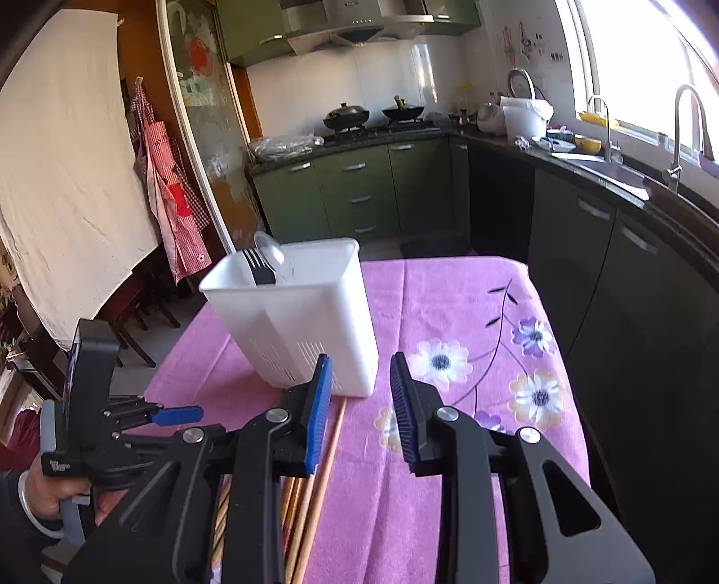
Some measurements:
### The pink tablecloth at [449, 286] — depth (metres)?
Roughly 0.40 m from the viewpoint.

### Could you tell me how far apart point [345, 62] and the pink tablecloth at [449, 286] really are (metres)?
Around 2.12 m, point to point.

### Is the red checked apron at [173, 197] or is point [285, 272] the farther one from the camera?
The more distant is the red checked apron at [173, 197].

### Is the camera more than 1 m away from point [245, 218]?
yes

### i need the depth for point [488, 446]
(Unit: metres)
About 0.07 m from the camera.

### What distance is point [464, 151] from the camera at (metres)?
Around 1.32 m.

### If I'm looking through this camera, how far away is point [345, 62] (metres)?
1.55 m, roughly.

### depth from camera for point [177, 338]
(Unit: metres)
1.64 m.

